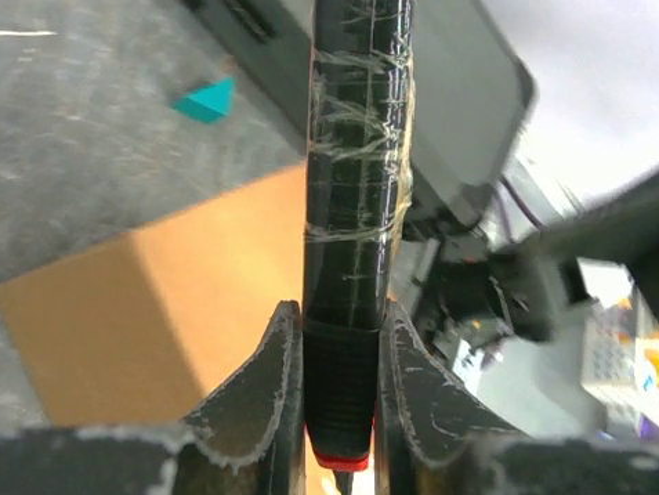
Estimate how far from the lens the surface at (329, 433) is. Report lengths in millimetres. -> The camera is 81 mm from the surface at (329, 433).
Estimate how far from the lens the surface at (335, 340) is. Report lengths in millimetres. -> The camera is 114 mm from the surface at (335, 340).
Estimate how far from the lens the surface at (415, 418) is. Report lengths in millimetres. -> The camera is 77 mm from the surface at (415, 418).
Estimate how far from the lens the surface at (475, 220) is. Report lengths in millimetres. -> The camera is 525 mm from the surface at (475, 220).
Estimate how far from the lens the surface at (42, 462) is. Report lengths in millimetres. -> The camera is 33 mm from the surface at (42, 462).
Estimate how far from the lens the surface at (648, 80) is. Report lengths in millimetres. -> The camera is 682 mm from the surface at (648, 80).
